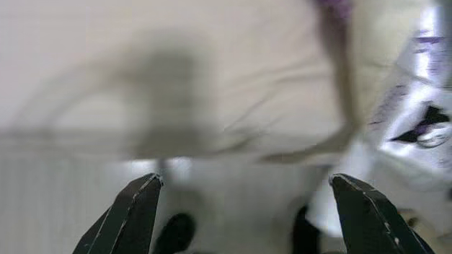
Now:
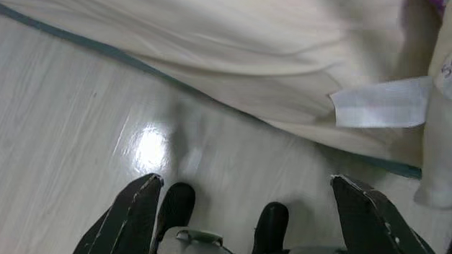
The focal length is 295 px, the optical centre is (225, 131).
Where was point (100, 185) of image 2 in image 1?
hidden
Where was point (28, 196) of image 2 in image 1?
out of view
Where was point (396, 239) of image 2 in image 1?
on the gripper
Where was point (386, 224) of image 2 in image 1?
on the gripper
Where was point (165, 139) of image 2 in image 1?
hidden
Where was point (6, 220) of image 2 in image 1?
out of view
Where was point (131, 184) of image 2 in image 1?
on the gripper
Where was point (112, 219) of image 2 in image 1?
on the gripper
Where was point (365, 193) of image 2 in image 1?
on the gripper
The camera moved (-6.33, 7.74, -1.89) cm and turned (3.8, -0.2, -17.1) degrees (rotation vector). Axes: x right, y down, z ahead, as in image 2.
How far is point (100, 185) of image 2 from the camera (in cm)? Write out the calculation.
In image 1: hidden, so can't triangulate
Depth by eye ≈ 62.9 cm
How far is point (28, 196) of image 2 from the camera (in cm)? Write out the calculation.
In image 1: out of view, so can't triangulate
Depth by eye ≈ 60.7 cm
